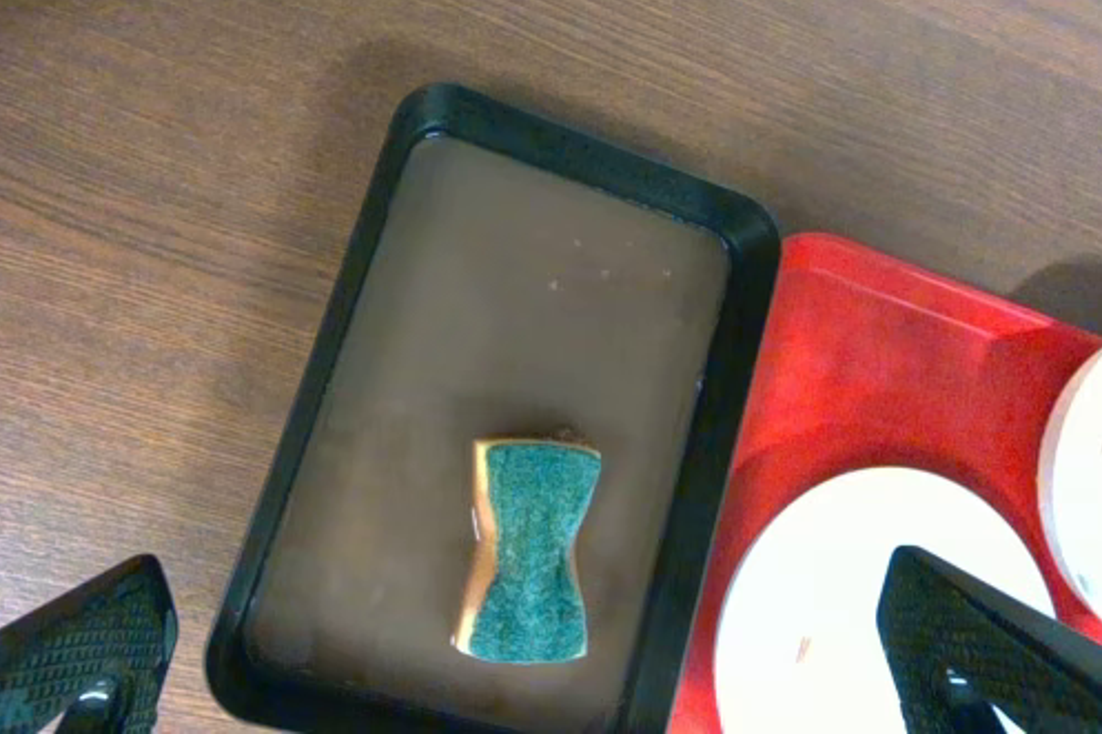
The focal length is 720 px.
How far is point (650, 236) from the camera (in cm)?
36.4
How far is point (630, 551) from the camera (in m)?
0.34
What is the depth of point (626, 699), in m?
0.33
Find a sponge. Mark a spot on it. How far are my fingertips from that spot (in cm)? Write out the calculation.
Where the fingertips would meet: pixel (525, 591), depth ≈ 9.5 cm
Sponge: pixel (522, 626), depth ≈ 29.9 cm
Ahead = object depth - fingertip depth = 29.9 - 9.5 = 20.4 cm
Right of the fingertips ≈ -0.4 cm
Down from the fingertips ≈ 8.7 cm
Distance = sqrt(ahead^2 + right^2 + down^2) = sqrt(20.4^2 + (-0.4)^2 + 8.7^2) = 22.2 cm
